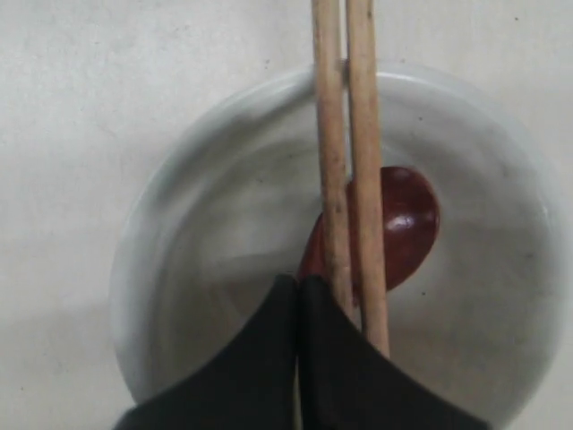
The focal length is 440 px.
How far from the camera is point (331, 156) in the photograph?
11.2 cm

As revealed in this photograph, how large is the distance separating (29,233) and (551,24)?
0.687 feet

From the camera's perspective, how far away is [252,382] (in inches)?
2.61

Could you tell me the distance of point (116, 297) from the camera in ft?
0.382

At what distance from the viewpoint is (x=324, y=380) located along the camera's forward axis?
0.224ft

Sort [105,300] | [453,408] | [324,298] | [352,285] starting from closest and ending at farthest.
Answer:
1. [453,408]
2. [324,298]
3. [352,285]
4. [105,300]

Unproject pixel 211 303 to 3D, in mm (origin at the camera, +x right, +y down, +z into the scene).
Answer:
(-27, 39, 161)

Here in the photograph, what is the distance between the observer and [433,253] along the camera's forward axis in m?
0.172

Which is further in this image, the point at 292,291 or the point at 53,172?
the point at 53,172

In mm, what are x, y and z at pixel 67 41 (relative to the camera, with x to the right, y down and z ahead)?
(-73, -52, 149)

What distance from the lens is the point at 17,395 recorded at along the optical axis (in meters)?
0.171

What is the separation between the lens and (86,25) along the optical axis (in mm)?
149

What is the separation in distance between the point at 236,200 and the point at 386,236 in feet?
0.178

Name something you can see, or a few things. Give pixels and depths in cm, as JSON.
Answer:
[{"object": "off-white bowl", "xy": [205, 232], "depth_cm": 15.5}, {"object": "dark red spoon", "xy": [406, 219], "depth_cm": 15.3}]

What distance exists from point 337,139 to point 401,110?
2.9 centimetres

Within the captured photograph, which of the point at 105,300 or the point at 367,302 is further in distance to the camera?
the point at 105,300

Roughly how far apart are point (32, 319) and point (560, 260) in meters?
0.180

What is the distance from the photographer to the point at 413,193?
0.155 m
